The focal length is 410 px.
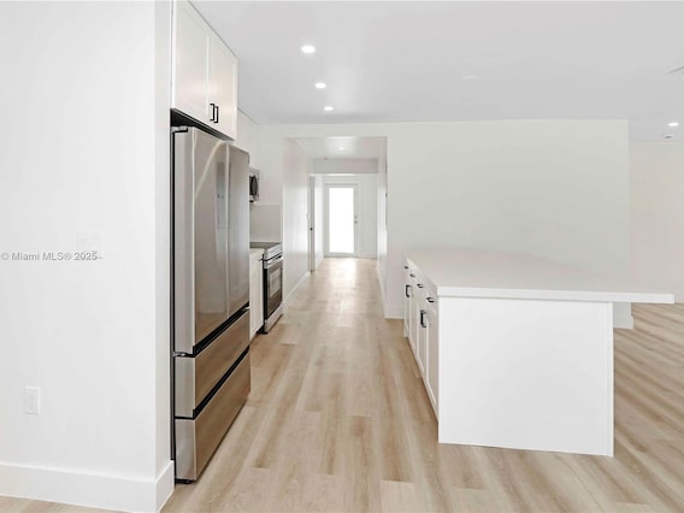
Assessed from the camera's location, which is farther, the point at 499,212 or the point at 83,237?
the point at 499,212

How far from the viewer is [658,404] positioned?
276cm

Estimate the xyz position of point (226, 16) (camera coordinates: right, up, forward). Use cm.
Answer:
(-62, 129, 216)

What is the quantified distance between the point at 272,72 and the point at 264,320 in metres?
2.37

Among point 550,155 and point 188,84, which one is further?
point 550,155

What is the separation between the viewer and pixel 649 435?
92.5 inches

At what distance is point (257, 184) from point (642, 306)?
18.1 feet

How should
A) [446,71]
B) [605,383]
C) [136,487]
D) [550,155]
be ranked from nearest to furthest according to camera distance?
[136,487] → [605,383] → [446,71] → [550,155]

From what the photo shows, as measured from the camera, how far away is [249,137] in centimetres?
465

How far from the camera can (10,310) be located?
171cm

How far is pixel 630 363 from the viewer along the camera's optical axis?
3.56m

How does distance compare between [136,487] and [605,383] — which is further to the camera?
[605,383]

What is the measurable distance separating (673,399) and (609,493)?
1.47 m

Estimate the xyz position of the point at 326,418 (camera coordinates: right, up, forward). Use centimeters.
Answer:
(-9, -99, 249)

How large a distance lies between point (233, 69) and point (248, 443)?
230 cm

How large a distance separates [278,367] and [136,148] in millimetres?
2177

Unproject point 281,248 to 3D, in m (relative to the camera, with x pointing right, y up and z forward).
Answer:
(-0.73, 0.09, 4.85)

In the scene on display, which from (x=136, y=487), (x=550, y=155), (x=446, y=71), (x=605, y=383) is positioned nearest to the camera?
(x=136, y=487)

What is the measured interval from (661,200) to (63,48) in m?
7.18

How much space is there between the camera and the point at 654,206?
19.6 feet

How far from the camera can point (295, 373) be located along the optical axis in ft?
10.5

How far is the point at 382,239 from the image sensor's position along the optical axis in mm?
6077

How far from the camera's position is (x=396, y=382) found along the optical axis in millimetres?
3040
